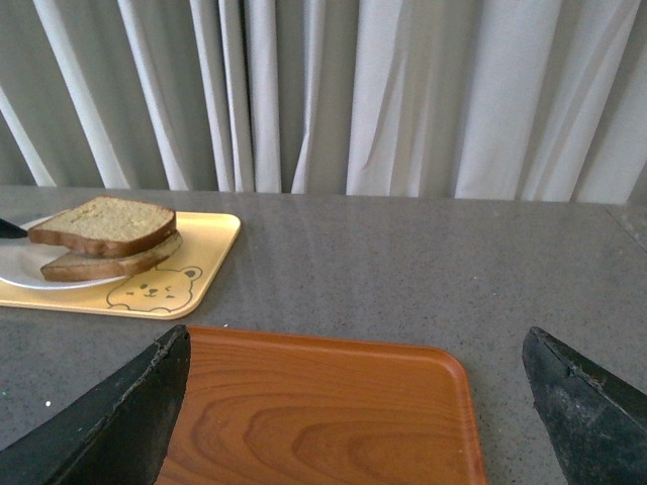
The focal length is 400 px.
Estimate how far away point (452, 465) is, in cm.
31.1
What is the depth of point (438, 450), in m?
0.320
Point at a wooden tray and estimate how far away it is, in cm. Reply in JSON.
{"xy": [281, 409], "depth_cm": 35.4}
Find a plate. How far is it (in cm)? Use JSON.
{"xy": [23, 258], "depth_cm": 54.8}
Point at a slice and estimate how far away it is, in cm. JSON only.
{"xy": [108, 226], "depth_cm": 50.2}
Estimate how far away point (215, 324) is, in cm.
44.6
